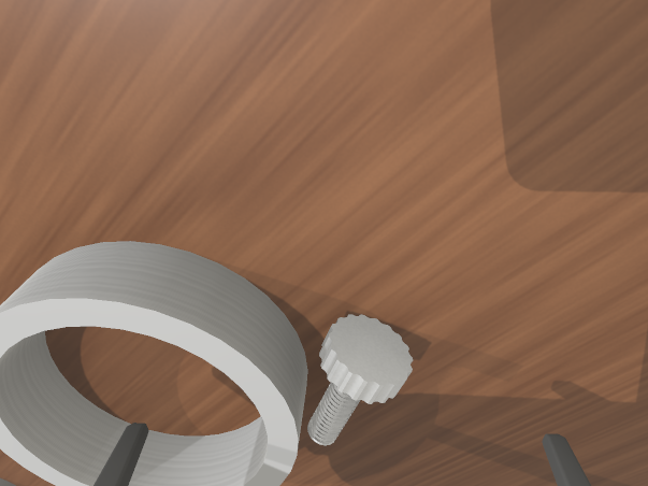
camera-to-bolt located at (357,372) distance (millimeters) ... 111
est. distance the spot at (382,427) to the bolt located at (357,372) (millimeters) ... 57
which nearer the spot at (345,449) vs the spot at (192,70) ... spot at (192,70)
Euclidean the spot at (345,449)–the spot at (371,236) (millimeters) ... 91
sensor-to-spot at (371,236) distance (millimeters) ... 115
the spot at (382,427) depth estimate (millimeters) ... 156
